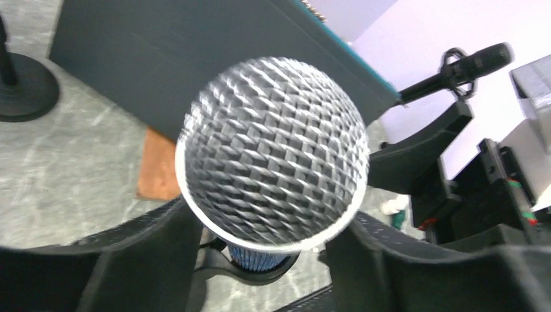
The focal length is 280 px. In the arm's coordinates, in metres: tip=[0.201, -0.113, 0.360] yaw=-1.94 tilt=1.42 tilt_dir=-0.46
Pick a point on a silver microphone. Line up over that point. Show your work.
Silver microphone: at (272, 151)
Where the gripper would land: (263, 190)
Offset right in the image ≈ -0.026 m, ignoring height (the point only appears right of the landing spot because of the viewpoint)
Offset up in the image ≈ -0.010 m, ignoring height (the point only appears above the landing spot because of the viewpoint)
Image right, in the arm's axes = (cos(yaw), sin(yaw)) = (cos(-1.94), sin(-1.94)) = (-0.361, -0.933)
Image up, in the arm's axes = (-sin(yaw), cos(yaw)) = (0.933, -0.361)
Move = offset right * image right + offset up * image up = -0.026 * (-0.361, -0.933) + (-0.010) * (0.933, -0.361) = (0.000, 0.028) m
Target = tip + move = (0.201, -0.113) + (0.000, 0.028) = (0.201, -0.085) m
Distance to move = sqrt(0.000^2 + 0.028^2) = 0.028 m
Lined up before moving (within 0.02 m)? 0.028 >= 0.02, so no
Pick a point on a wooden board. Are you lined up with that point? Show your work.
Wooden board: at (157, 184)
Where the gripper would land: (263, 190)
Offset right in the image ≈ -0.010 m
Offset up in the image ≈ 0.122 m
Image right, in the arm's axes = (cos(yaw), sin(yaw)) = (cos(-1.94), sin(-1.94)) = (-0.361, -0.933)
Image up, in the arm's axes = (-sin(yaw), cos(yaw)) = (0.933, -0.361)
Move = offset right * image right + offset up * image up = -0.010 * (-0.361, -0.933) + 0.122 * (0.933, -0.361) = (0.117, -0.035) m
Target = tip + move = (0.201, -0.113) + (0.117, -0.035) = (0.318, -0.148) m
Distance to move = sqrt(0.117^2 + (-0.035)^2) = 0.122 m
Lined up (within 0.02 m)? 0.122 >= 0.02, so no
